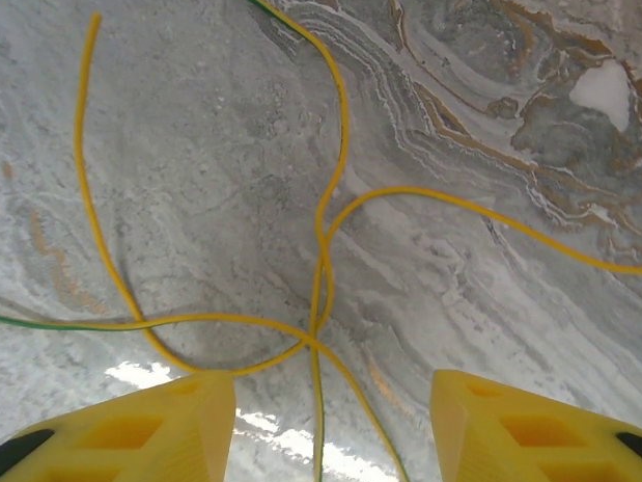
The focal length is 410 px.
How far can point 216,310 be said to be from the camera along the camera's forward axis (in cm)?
11.6

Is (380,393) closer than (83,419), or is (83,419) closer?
(83,419)

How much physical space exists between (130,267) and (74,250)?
1.5 cm

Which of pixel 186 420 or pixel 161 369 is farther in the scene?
pixel 161 369

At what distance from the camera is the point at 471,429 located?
0.069 meters

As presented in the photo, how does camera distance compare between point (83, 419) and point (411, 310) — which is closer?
point (83, 419)

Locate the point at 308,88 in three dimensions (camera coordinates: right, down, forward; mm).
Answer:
(-4, -43, 114)

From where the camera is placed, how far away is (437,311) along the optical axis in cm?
12.2

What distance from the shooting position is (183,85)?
0.111 meters

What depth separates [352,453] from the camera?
12.3 centimetres

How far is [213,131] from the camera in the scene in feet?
0.370

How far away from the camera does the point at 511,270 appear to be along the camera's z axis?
12.4cm

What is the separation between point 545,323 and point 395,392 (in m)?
0.052

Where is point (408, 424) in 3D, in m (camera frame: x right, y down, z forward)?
(0.027, 0.056, 0.124)

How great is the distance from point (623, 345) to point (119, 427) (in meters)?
0.145

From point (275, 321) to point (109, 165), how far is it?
63mm

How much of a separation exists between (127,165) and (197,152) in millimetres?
19

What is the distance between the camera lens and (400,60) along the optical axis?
0.116 metres

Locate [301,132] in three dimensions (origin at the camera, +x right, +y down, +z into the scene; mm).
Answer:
(-6, -31, 115)

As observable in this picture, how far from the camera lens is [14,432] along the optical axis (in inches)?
4.45

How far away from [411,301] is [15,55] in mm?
127
